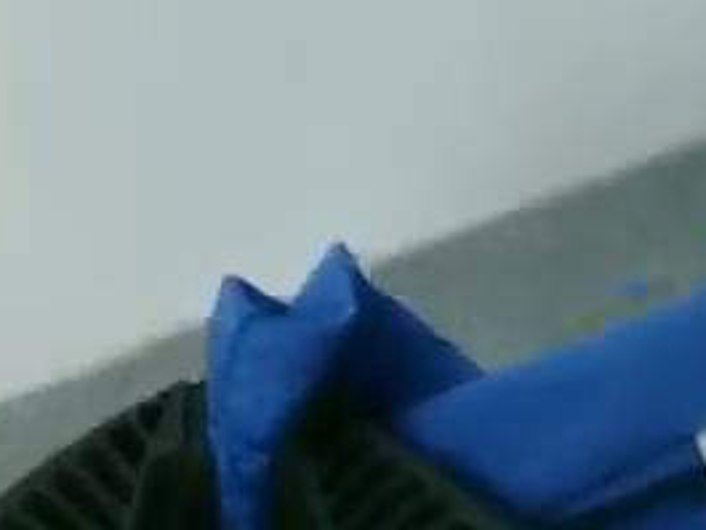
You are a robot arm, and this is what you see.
**Question:** Is the camera more than 100 centimetres away from the point at (656, 214)?
**Answer:** No

**Question:** Is the camera more than 100 centimetres away from the point at (110, 382)?
**Answer:** No

**Question:** Is the camera more than 40 centimetres away from the point at (531, 296)?
**Answer:** Yes

**Question:** Is the camera more than 84 centimetres away from the point at (414, 153)?
**Answer:** No

**Question:** Is the camera more than 30 centimetres away from the point at (624, 43)?
**Answer:** Yes

**Question:** Is the camera more than 30 centimetres away from the point at (177, 419)?
**Answer:** No

**Question:** Depth to the point at (305, 134), please. In centimetres, please.
**Answer:** Roughly 57 centimetres

